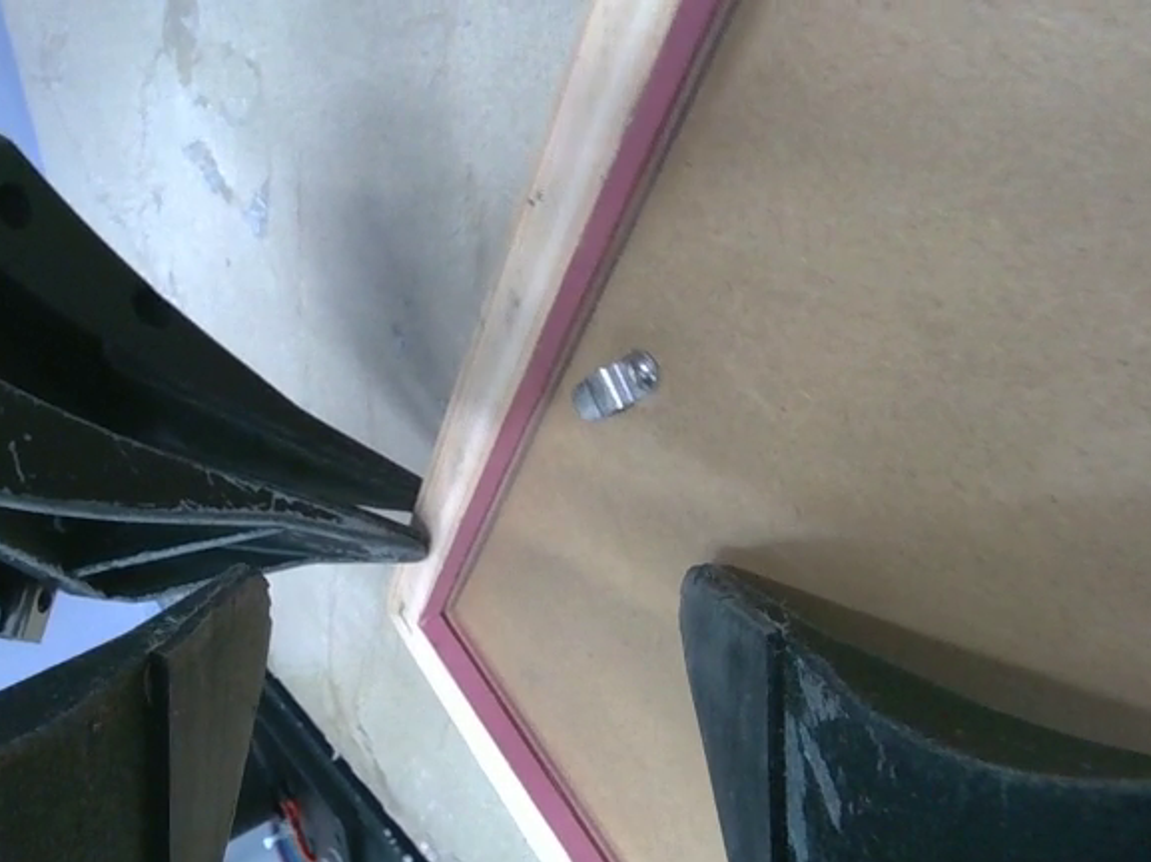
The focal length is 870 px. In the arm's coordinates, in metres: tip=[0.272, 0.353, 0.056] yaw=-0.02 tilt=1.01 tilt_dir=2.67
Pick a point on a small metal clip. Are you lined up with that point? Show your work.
Small metal clip: pixel (619, 384)
Where the gripper would land if lowered vertically: (626, 520)
Gap right in the image ≈ -0.003 m
Gap up in the image ≈ 0.028 m
Image right, in the arm's axes = (cos(yaw), sin(yaw)) = (cos(-0.02), sin(-0.02)) = (1.000, -0.020)
Image up, in the arm's axes = (-sin(yaw), cos(yaw)) = (0.020, 1.000)
Move = gap right × image right + gap up × image up = -0.003 × (1.000, -0.020) + 0.028 × (0.020, 1.000) = (-0.002, 0.028) m
Target = tip + move = (0.272, 0.353) + (-0.002, 0.028) = (0.270, 0.381) m
Distance to move = √((-0.002)² + 0.028²) = 0.028 m
Lined up (within 0.02 m)? 0.028 ≥ 0.02, so no
